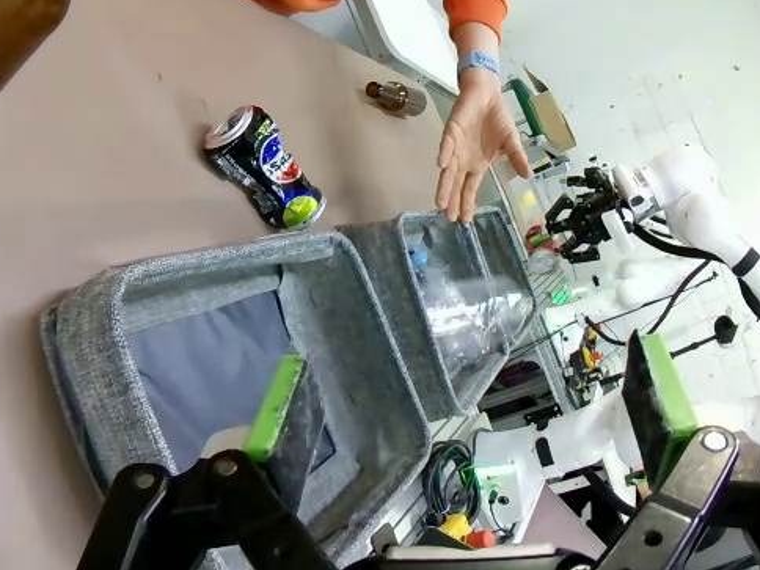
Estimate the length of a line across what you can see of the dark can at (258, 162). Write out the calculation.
Physical span ≈ 12.8 cm
Edges: (225, 123), (310, 223)
Apparent span = √((310 − 225)² + (223 − 123)²) = 131 px
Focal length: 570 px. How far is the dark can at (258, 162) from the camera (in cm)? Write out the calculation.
Distance = focal length × physical span ÷ apparent span = 570 × 12.8 ÷ 131 = 55.7 cm
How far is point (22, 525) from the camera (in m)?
0.234
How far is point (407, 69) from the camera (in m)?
1.395
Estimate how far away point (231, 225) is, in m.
0.511
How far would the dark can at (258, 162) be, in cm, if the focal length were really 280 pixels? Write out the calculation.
Distance = focal length × physical span ÷ apparent span = 280 × 12.8 ÷ 131 = 27.4 cm
